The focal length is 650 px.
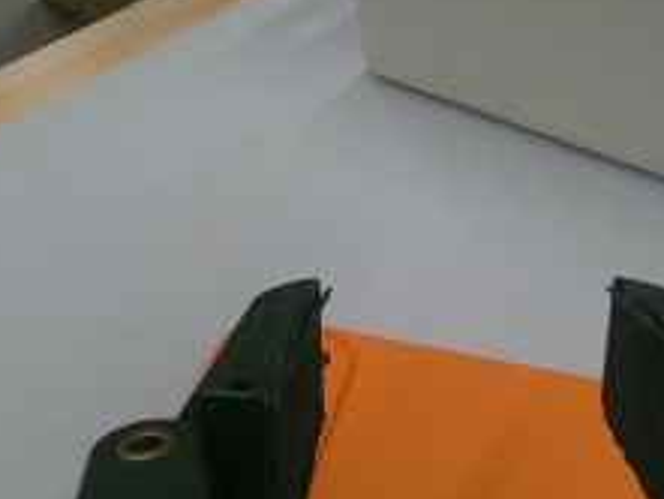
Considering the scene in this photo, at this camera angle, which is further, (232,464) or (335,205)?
(335,205)

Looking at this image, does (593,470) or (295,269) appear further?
(295,269)

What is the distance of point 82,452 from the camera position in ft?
0.678

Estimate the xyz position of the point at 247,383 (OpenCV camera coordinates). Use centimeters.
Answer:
(-0.9, 1.5, 7.6)

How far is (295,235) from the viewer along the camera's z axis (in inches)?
10.45

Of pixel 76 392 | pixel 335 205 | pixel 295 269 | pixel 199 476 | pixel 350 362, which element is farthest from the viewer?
pixel 335 205

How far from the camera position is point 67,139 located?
0.329 meters

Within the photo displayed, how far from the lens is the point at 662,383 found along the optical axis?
0.265 feet

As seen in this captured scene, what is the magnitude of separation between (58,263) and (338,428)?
143 millimetres

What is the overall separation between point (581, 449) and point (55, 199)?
238mm

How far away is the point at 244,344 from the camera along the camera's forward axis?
0.085 meters

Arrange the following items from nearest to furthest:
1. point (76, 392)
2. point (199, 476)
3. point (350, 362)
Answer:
point (199, 476) → point (350, 362) → point (76, 392)

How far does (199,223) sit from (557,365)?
0.153 metres

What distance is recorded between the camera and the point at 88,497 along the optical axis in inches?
2.43

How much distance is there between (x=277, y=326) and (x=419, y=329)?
14.2 centimetres

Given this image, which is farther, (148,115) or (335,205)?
(148,115)

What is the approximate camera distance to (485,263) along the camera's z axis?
0.243m

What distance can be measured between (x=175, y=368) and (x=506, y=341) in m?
0.113

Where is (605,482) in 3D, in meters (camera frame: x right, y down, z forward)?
(0.074, 0.063, 0.167)

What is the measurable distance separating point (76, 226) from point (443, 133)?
0.165m

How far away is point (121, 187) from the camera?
299 millimetres

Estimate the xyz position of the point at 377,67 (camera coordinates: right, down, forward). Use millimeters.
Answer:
(23, -90, 329)

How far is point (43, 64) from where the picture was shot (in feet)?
1.407
